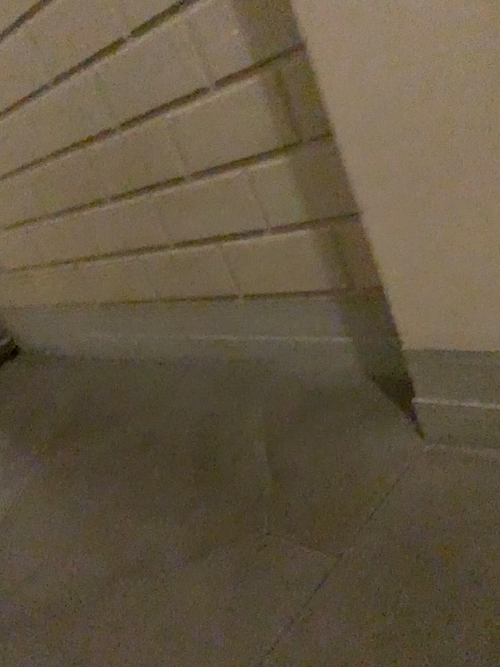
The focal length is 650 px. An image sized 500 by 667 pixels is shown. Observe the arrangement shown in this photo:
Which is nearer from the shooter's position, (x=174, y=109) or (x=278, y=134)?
(x=278, y=134)

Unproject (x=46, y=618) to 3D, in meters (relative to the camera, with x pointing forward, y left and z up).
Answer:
(1.98, 0.63, -0.88)

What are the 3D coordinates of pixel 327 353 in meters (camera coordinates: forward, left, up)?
(2.64, -0.31, -0.08)

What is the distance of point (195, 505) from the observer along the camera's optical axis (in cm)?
223

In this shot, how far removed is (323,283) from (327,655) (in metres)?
1.37

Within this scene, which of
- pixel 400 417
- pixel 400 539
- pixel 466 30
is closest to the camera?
pixel 466 30

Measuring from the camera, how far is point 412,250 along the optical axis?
5.60ft

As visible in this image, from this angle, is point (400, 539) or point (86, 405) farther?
point (86, 405)

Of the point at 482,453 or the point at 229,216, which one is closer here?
the point at 482,453

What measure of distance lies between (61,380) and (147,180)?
168 centimetres

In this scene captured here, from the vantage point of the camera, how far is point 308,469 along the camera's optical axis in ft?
7.09

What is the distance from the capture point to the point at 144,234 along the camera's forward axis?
10.1 ft

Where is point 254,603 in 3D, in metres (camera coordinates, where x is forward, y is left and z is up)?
(1.70, -0.01, -0.71)

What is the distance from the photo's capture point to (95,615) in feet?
6.24

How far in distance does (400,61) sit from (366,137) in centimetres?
21

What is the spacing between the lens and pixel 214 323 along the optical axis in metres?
3.08

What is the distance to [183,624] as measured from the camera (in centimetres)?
173

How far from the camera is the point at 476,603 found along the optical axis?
143cm

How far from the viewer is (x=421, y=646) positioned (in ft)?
4.57

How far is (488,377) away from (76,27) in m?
2.07

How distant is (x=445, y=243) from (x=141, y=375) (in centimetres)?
227

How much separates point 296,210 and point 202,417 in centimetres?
102

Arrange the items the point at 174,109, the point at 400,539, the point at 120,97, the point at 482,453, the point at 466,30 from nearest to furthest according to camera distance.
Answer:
the point at 466,30, the point at 400,539, the point at 482,453, the point at 174,109, the point at 120,97
